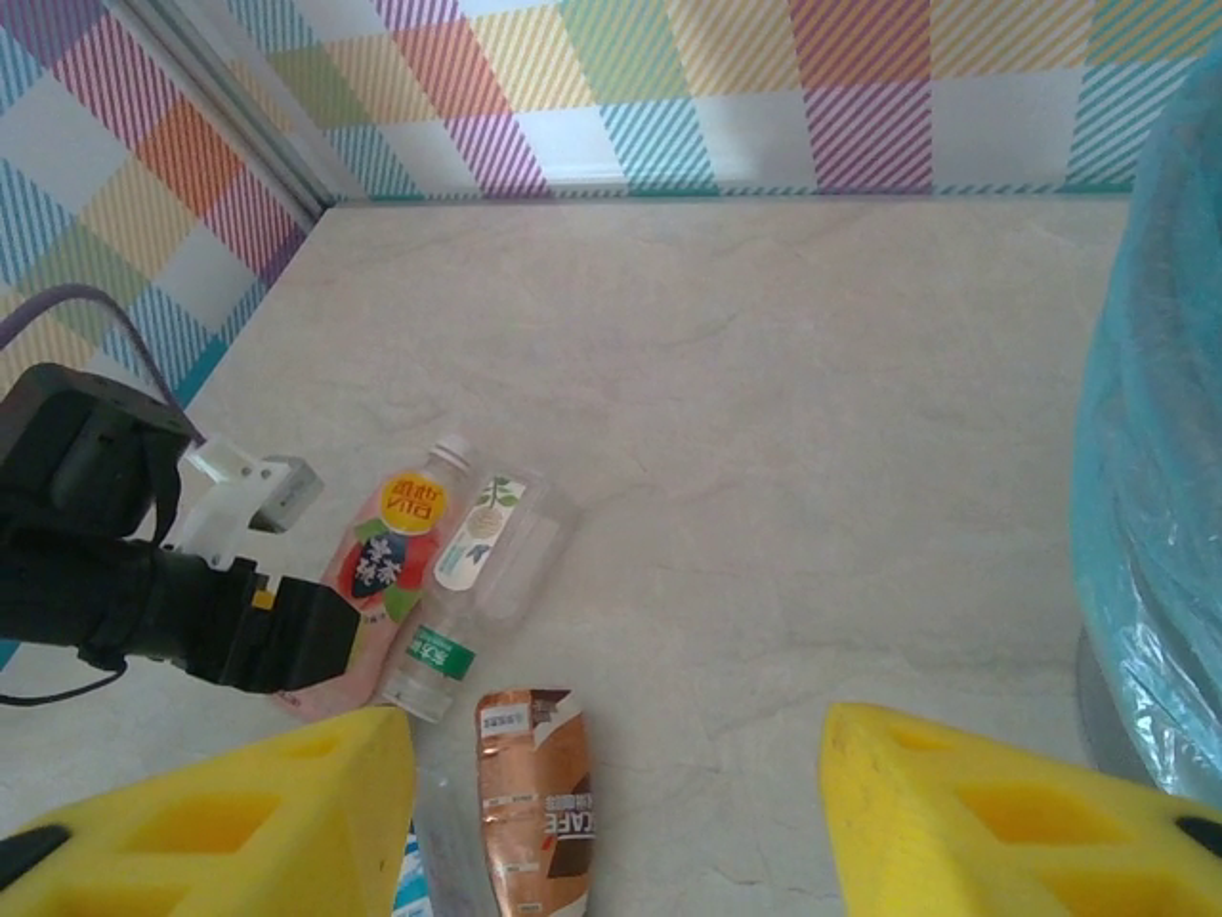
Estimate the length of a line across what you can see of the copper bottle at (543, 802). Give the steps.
Real size ≈ 5.6 cm
Edge pixels: (480, 806), (591, 800)
Size in pixels = √((591 - 480)² + (806 - 800)²) = 111 px
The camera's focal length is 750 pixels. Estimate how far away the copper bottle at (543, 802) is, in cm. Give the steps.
Distance = focal length · real size / size in pixels = 750 · 5.6 / 111 = 37.8 cm
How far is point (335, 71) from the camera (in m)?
0.713
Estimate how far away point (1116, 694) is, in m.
0.185
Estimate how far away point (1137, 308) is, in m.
0.147
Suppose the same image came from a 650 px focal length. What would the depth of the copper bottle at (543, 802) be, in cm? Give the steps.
Distance = focal length · real size / size in pixels = 650 · 5.6 / 111 = 32.8 cm
